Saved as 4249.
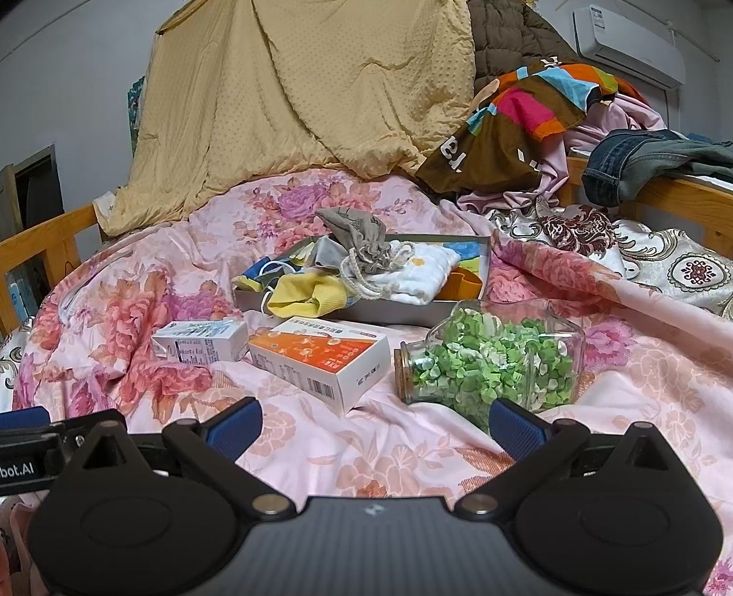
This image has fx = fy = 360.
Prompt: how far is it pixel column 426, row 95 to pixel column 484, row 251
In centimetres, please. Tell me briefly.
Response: About 61.0 cm apart.

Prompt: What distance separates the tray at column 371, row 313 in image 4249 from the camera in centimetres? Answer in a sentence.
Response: It's 43.4 cm away.

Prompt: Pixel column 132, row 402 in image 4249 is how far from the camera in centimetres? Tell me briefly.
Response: 29.3 cm.

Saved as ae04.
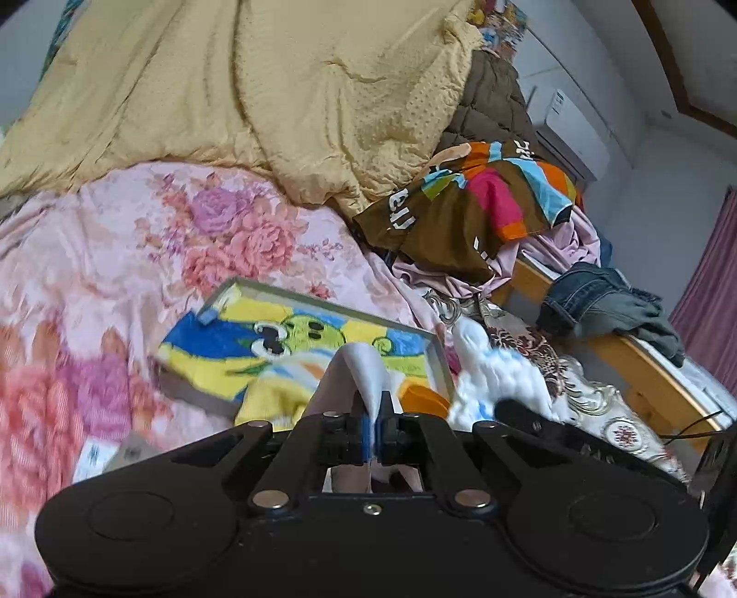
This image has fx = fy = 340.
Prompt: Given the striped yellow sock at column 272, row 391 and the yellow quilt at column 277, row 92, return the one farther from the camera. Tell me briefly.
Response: The yellow quilt, I'd say.

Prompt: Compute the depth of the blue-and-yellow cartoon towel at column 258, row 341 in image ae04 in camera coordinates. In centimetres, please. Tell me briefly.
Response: Estimated at 46.8 cm.

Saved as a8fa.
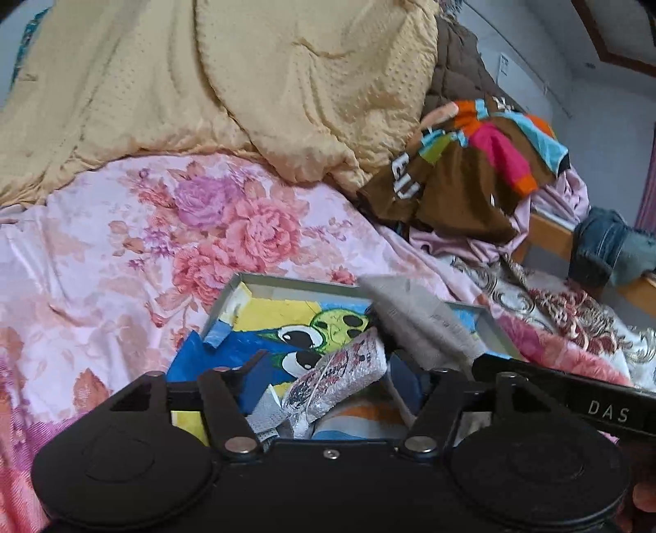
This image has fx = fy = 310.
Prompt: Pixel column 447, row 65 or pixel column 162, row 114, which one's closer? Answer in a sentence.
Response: That's pixel column 162, row 114.

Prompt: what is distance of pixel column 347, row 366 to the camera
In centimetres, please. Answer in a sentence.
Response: The depth is 21.0 cm.

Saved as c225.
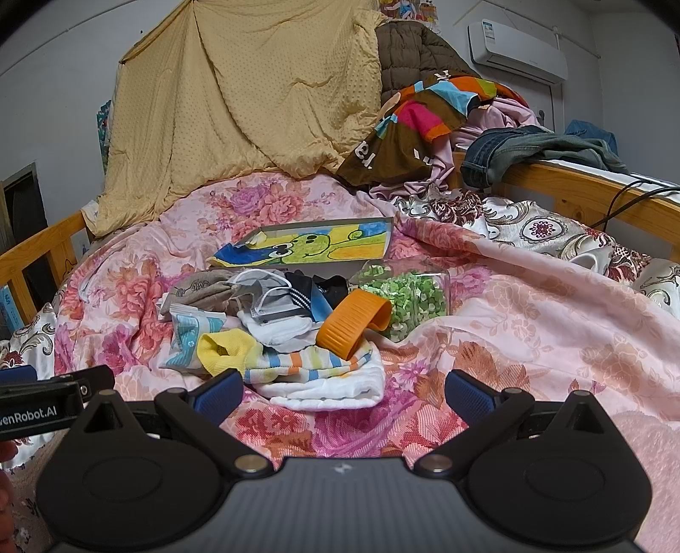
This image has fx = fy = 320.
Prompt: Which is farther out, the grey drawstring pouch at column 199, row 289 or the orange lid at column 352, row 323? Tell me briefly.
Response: Farther: the grey drawstring pouch

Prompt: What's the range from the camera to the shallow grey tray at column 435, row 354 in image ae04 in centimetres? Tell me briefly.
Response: Looks like 55.8 cm.

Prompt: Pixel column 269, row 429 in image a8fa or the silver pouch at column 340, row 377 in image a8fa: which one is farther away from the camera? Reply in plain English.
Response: Farther: the silver pouch at column 340, row 377 in image a8fa

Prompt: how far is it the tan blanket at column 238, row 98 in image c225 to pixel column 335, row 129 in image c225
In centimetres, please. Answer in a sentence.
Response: The distance is about 43.4 cm.

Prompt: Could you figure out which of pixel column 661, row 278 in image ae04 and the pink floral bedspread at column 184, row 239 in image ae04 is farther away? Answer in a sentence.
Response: Pixel column 661, row 278 in image ae04 sits farther back.

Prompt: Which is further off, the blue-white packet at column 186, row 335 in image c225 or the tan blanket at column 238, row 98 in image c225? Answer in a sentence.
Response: The tan blanket is farther.

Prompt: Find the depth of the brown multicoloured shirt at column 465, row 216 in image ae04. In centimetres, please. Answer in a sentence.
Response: It's roughly 67.1 cm from the lens.

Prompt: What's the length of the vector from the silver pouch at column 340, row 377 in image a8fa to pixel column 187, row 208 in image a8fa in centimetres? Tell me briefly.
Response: Best guess: 40.2 cm.

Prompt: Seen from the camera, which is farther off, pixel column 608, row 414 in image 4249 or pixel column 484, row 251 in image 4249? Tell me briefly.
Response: pixel column 484, row 251 in image 4249

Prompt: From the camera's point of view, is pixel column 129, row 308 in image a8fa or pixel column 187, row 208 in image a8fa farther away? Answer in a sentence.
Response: Pixel column 187, row 208 in image a8fa is farther.

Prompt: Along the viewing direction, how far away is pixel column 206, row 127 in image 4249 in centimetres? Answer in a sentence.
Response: I'd say 99.8 cm.

